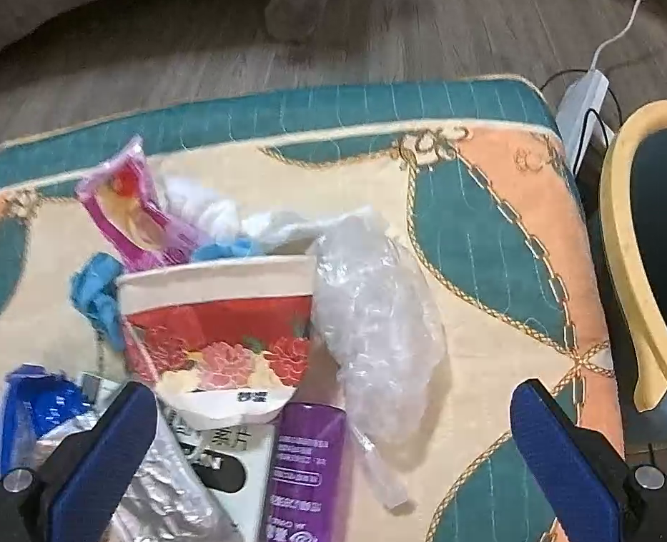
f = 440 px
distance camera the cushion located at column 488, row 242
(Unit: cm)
24.7

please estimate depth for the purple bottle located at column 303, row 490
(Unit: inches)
7.4

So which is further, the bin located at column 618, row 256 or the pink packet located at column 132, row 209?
pink packet

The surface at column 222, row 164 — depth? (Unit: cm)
28.8

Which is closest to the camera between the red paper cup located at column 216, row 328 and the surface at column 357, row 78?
red paper cup located at column 216, row 328

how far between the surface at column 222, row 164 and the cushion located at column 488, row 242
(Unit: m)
0.180

